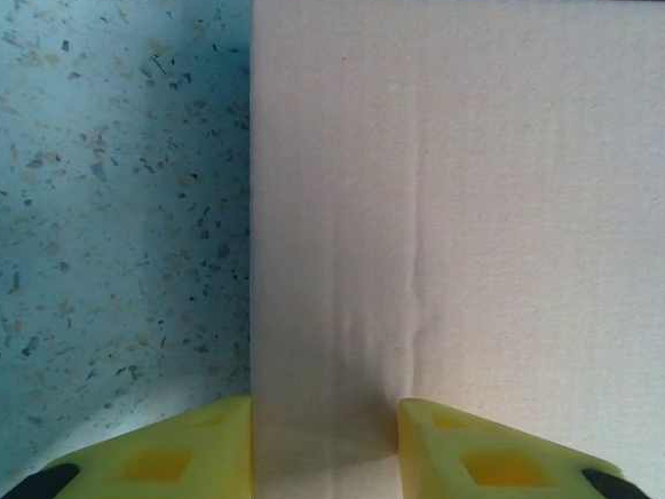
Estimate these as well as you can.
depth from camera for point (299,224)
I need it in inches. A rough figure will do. about 3 inches
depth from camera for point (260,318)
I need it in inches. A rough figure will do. about 3 inches
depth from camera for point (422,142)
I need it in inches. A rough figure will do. about 4 inches
